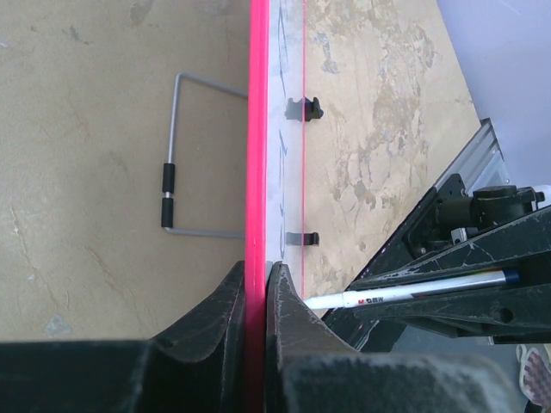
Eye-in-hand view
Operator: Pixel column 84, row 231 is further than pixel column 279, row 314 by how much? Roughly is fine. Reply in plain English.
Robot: Around 20 cm deeper.
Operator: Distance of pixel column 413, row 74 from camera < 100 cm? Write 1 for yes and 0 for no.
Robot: 1
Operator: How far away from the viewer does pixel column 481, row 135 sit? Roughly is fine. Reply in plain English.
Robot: 73 cm.
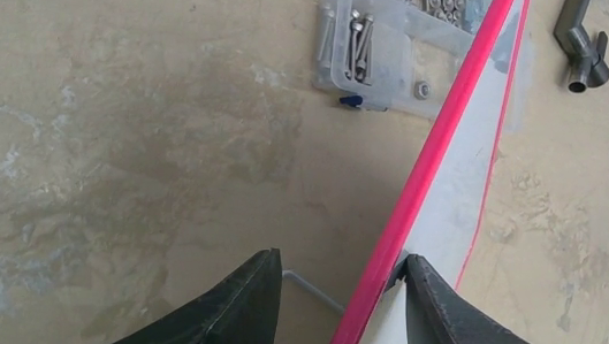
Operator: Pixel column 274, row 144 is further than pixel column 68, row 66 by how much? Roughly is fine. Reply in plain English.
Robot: Around 6 cm deeper.
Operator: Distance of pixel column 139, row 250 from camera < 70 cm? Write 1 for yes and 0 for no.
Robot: 1
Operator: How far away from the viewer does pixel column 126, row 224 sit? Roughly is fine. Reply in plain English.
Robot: 28 cm.
